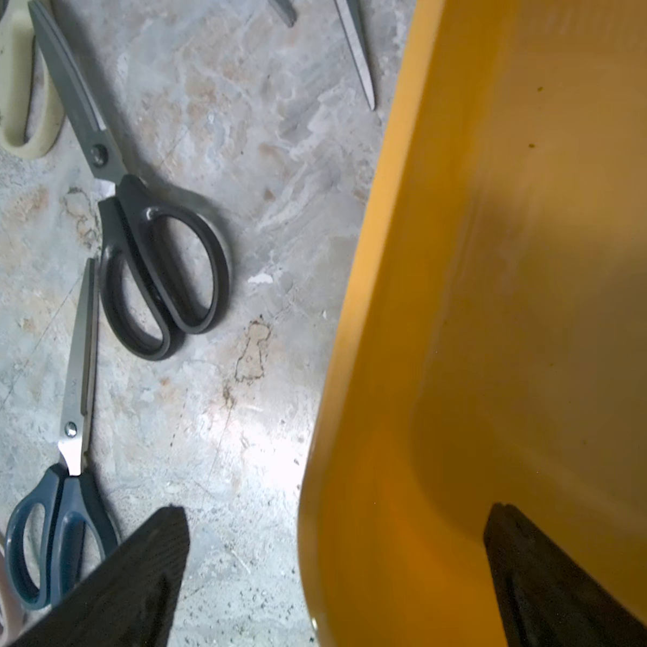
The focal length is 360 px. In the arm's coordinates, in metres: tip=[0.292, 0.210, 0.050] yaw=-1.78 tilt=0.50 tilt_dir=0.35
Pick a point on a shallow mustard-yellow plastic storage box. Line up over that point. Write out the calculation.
Shallow mustard-yellow plastic storage box: pixel (585, 358)
Going straight down, the gripper lands at: (331, 526)
Error right in the image ~ 0.069 m
Error up in the image ~ 0.039 m
Image right, in the arm's axes = (cos(yaw), sin(yaw)) = (cos(-1.78), sin(-1.78)) = (-0.208, -0.978)
Image up, in the arm's axes = (-sin(yaw), cos(yaw)) = (0.978, -0.208)
Move = error right * image right + error up * image up = 0.069 * (-0.208, -0.978) + 0.039 * (0.978, -0.208) = (0.024, -0.076) m
New position = tip + move = (0.292, 0.210) + (0.024, -0.076) = (0.316, 0.134) m
Length of the move = sqrt(0.024**2 + (-0.076)**2) = 0.080 m
Lined up before the move (within 0.02 m)? 0.080 >= 0.02, so no
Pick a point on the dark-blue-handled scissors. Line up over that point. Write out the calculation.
Dark-blue-handled scissors: pixel (67, 495)
Going straight down, the gripper lands at: (331, 526)
Error right in the image ~ -0.148 m
Error up in the image ~ -0.035 m, after correcting for the viewing angle (in raw pixels, the point is above the landing spot)
Image right, in the arm's axes = (cos(yaw), sin(yaw)) = (cos(-1.78), sin(-1.78)) = (-0.208, -0.978)
Image up, in the arm's axes = (-sin(yaw), cos(yaw)) = (0.978, -0.208)
Move = error right * image right + error up * image up = -0.148 * (-0.208, -0.978) + (-0.035) * (0.978, -0.208) = (-0.003, 0.152) m
New position = tip + move = (0.292, 0.210) + (-0.003, 0.152) = (0.289, 0.362) m
Length of the move = sqrt((-0.003)**2 + 0.152**2) = 0.152 m
Lined up before the move (within 0.02 m)? 0.152 >= 0.02, so no
